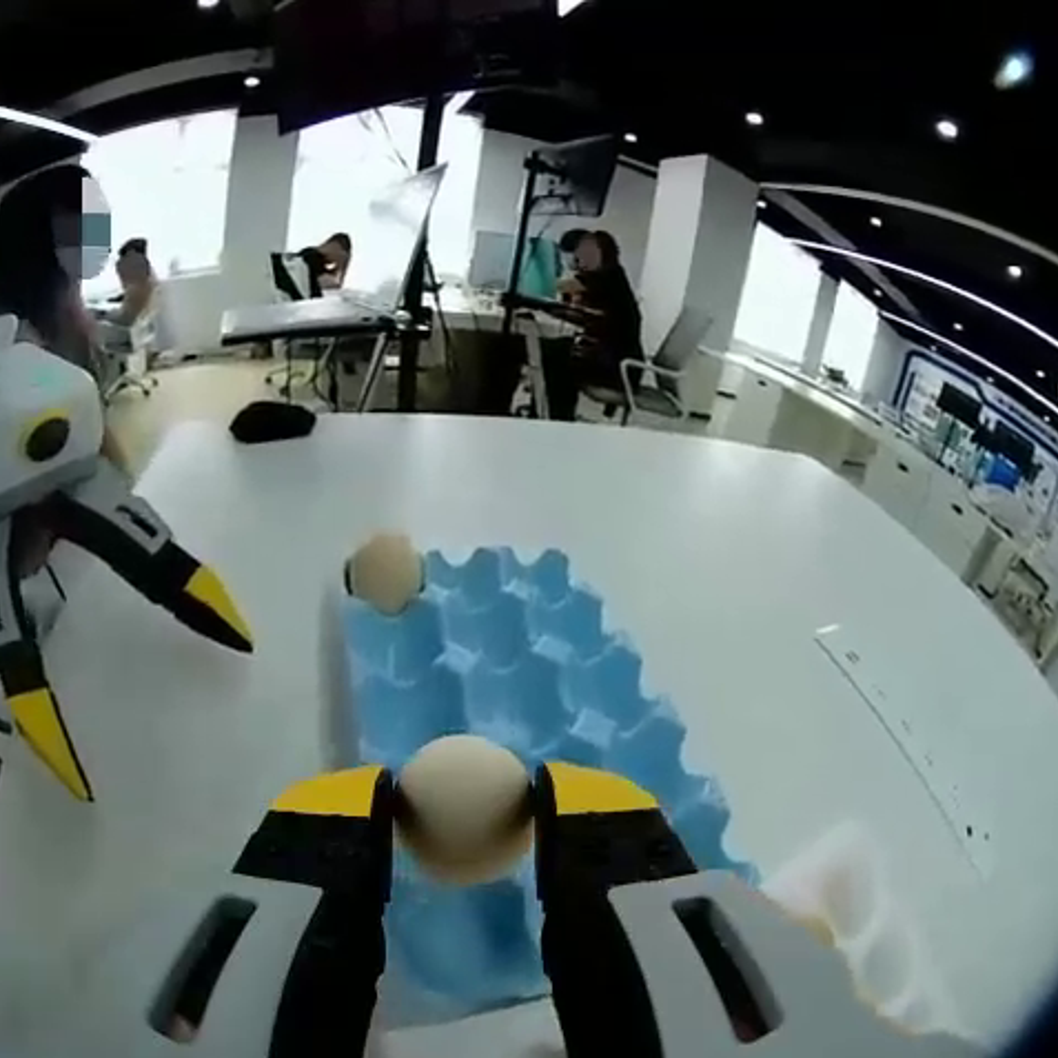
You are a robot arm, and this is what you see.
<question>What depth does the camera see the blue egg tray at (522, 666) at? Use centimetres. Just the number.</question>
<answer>21.4</answer>
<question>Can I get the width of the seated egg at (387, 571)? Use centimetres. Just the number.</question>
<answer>4.3</answer>
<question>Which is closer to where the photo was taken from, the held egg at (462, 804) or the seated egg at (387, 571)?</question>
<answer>held egg</answer>
